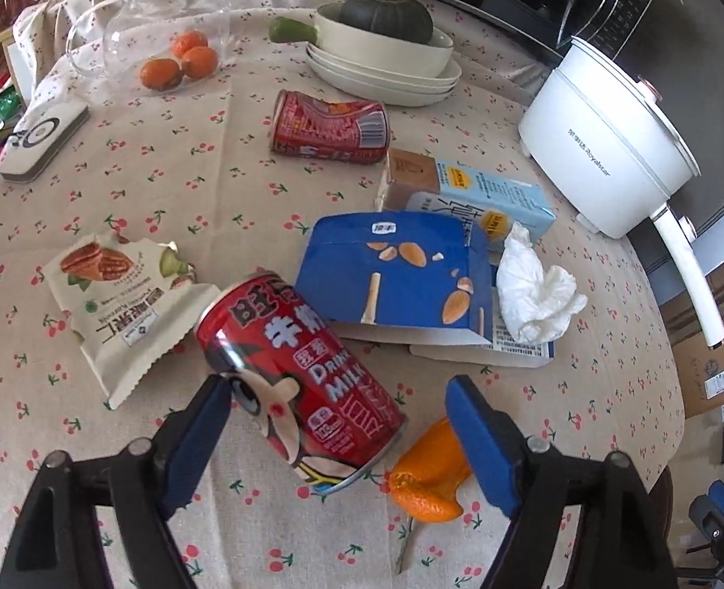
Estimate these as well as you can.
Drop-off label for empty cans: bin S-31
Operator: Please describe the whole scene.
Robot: A table covered with a cream cherry-print cloth holds two red cans, a snack packet, cardboard packaging, a crumpled tissue and an orange item with a thin stem. Towards the back are stacked pale bowls or plates, some small orange fruits and a white pot with a handle. Two dark gripper fingers with blue pads reach in from the bottom.
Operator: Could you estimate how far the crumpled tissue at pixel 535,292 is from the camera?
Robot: Around 15.0 centimetres.
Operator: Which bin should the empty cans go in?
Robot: Bin S-31
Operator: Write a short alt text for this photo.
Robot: A gripper reaches over a cluttered table with drink cans, snack packaging and dishes on a cherry-print tablecloth.
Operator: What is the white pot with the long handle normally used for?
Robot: Cooking food
